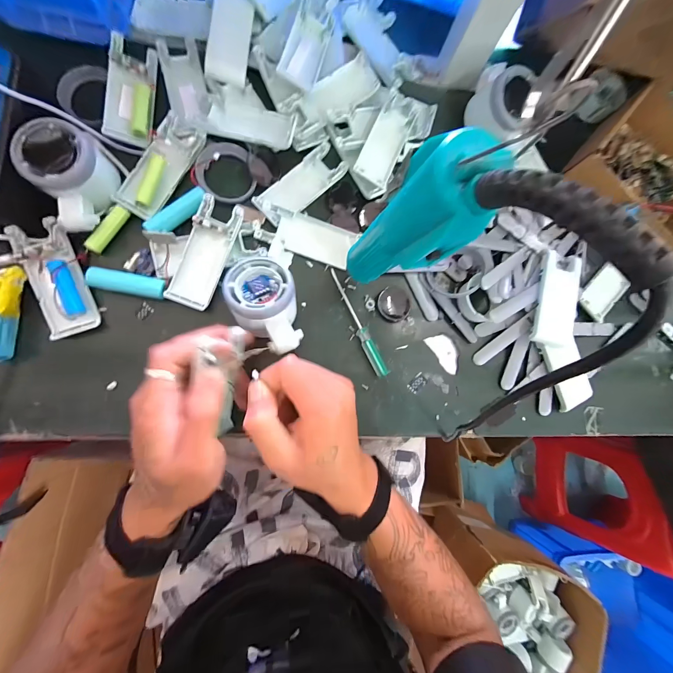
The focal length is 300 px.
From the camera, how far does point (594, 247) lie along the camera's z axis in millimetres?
359

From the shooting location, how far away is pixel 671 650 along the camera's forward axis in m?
0.982

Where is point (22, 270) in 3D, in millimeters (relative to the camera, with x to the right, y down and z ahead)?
(-278, -59, 271)

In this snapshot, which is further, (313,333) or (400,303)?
(313,333)

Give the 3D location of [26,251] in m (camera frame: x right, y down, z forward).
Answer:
(-0.268, -0.074, 0.264)

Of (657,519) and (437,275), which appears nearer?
(437,275)

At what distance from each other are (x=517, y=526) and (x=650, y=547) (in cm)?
36.5

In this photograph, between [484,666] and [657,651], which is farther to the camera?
[657,651]

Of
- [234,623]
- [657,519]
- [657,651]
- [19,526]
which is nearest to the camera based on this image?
[234,623]

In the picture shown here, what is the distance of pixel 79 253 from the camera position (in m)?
0.286

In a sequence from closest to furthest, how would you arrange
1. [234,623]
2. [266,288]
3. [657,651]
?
[266,288] → [234,623] → [657,651]

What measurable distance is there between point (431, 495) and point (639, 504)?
0.525 m

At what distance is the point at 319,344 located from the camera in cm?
31.6

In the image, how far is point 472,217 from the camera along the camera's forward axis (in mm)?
114

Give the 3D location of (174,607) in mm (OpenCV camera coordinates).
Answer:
(-202, 340, 384)

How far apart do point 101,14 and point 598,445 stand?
124.3cm

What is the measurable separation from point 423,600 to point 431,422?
0.164 m

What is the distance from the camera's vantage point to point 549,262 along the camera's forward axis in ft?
1.034

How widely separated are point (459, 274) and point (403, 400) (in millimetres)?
153

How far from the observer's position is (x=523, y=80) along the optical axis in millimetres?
309

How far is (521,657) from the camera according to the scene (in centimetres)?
69.2

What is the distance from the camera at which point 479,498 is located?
107.1 cm

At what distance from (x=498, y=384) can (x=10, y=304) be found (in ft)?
1.562
